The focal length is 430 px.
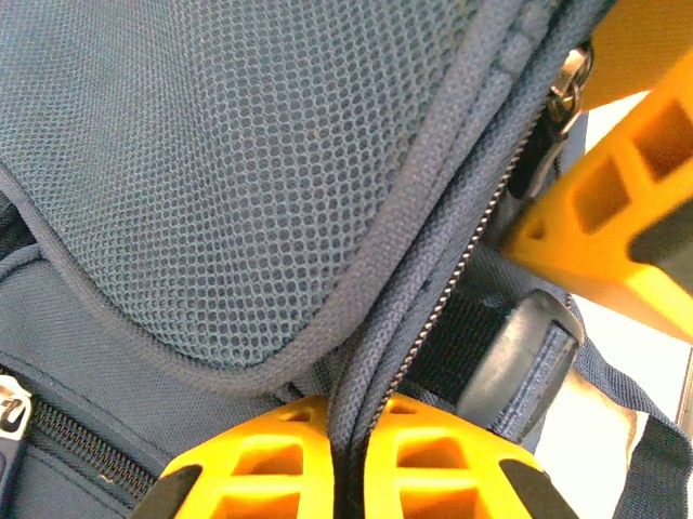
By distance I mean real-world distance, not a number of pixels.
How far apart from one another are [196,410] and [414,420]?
0.075m

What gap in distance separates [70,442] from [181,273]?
0.097 m

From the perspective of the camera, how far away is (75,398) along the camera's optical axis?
137 mm

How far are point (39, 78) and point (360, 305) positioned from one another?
0.116 metres

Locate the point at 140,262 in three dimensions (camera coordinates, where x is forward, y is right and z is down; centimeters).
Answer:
(8.8, -4.2, 0.1)

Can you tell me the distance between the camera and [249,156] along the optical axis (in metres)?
0.078

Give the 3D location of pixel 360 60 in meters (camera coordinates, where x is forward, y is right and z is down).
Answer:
(0.070, 0.003, -0.033)

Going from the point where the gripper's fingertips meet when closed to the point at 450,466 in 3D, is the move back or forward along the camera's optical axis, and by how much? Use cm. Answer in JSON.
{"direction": "back", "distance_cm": 2.5}

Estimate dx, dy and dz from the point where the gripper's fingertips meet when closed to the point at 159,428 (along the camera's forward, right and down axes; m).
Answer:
(0.034, -0.057, 0.017)

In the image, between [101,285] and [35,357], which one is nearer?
[101,285]

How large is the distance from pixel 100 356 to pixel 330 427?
0.100 m

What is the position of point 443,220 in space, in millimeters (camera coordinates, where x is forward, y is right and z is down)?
(66, 16, -6)

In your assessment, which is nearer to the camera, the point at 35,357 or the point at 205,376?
the point at 205,376

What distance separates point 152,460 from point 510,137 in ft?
0.432

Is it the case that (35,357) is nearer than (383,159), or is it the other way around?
(383,159)

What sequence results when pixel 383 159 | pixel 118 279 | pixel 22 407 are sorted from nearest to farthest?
pixel 383 159
pixel 118 279
pixel 22 407

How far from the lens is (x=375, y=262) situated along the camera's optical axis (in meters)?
0.066

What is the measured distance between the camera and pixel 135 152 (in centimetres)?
9.5

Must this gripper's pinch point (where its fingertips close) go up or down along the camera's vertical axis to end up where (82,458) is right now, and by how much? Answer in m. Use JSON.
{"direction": "down", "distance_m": 0.030}

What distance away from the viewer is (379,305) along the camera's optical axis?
6.9 centimetres

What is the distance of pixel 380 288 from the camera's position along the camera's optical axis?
67 millimetres

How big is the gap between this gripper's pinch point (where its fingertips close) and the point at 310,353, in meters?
0.031

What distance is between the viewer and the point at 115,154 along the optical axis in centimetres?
9.9

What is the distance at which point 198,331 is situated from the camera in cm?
7.9

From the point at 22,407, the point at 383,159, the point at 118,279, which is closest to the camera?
the point at 383,159

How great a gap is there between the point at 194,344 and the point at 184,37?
0.217ft

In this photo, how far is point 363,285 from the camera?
6.7 cm
